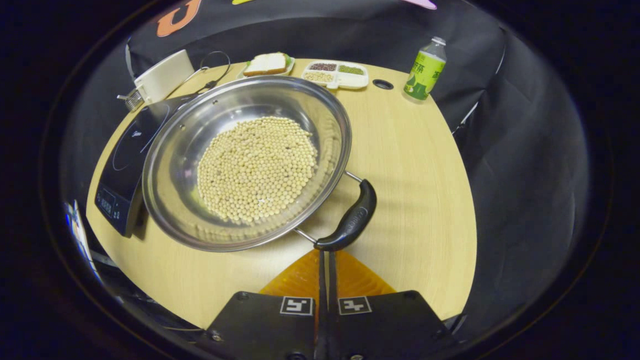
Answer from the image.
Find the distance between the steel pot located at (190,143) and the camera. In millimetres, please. Looks like 223mm.
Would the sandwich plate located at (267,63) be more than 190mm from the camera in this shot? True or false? True
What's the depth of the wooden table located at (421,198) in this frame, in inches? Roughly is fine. Estimated at 9in.
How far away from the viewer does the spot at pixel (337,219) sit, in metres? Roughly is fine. That's 0.21m.
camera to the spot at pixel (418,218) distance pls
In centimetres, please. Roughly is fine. I'd say 21cm.
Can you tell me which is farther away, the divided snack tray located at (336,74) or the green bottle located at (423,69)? It's the divided snack tray.
